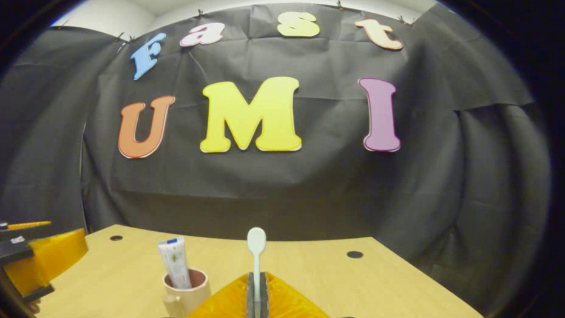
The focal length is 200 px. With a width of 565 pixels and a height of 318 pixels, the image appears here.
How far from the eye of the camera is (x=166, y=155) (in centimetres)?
67.3

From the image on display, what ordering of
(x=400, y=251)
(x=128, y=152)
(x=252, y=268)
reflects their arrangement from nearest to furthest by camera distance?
(x=252, y=268) < (x=400, y=251) < (x=128, y=152)

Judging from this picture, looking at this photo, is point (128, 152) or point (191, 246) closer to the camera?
point (191, 246)

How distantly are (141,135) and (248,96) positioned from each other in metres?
0.508

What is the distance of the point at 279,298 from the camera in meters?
0.087

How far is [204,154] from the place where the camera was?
26.39 inches

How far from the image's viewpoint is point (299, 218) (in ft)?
2.131

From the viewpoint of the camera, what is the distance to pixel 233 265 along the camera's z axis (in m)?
0.450

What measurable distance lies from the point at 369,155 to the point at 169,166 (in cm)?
73.7

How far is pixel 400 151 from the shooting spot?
2.041ft

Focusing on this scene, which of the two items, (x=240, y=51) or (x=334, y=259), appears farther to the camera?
(x=240, y=51)

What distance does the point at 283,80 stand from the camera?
69.2 cm

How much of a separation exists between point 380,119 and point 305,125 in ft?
0.887

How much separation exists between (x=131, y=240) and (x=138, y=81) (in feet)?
2.946

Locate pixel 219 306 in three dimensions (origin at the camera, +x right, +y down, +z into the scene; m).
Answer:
(-0.032, 0.089, 0.072)

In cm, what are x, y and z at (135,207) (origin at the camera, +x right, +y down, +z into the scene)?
(-63.3, 21.7, 64.3)

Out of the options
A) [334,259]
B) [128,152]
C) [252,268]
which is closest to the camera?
[252,268]

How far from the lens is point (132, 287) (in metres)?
0.257

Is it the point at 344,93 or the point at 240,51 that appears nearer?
the point at 344,93

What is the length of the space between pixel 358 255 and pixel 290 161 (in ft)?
1.367

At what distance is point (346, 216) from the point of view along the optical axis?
64.7 centimetres

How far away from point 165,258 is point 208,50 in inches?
36.88

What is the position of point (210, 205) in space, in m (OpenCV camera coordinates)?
(-0.256, 0.184, 0.640)
